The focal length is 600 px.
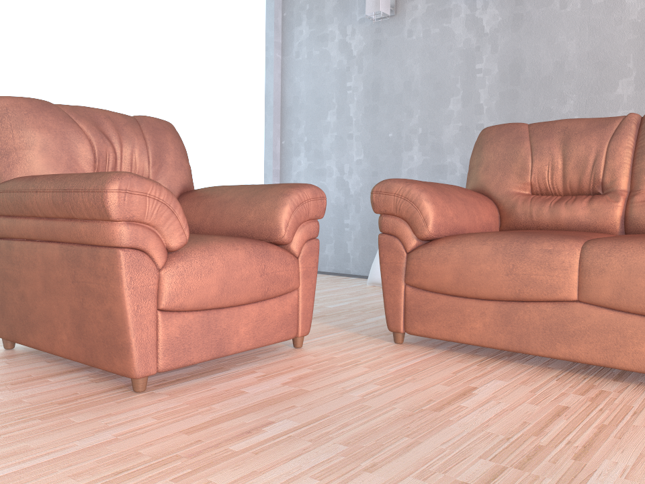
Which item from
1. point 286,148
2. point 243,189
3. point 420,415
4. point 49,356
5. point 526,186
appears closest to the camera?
point 420,415

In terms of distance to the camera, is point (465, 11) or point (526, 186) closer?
point (526, 186)

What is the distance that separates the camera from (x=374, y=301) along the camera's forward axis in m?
3.42

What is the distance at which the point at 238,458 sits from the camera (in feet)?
4.17

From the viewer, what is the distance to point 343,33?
457 cm

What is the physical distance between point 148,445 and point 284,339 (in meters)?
0.86

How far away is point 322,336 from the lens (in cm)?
248

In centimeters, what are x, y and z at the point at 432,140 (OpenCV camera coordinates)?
(76, -70, 413)

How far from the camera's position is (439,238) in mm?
2244

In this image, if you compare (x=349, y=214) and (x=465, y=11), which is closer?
(x=465, y=11)

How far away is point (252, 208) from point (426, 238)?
0.66 metres

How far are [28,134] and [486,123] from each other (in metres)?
2.79

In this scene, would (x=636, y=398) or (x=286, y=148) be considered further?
(x=286, y=148)

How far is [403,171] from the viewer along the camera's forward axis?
4.28m

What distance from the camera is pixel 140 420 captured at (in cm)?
148

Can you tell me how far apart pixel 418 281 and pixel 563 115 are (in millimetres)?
1954

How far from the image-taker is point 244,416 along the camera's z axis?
1.52 meters

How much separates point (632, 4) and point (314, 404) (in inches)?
119

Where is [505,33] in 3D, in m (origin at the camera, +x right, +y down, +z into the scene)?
(1.17, -1.33, 3.78)

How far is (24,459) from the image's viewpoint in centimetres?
125

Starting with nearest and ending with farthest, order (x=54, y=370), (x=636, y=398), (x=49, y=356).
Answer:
1. (x=636, y=398)
2. (x=54, y=370)
3. (x=49, y=356)

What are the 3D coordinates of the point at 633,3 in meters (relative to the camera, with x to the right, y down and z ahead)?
(1.75, -1.34, 3.32)

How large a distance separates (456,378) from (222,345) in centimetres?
75
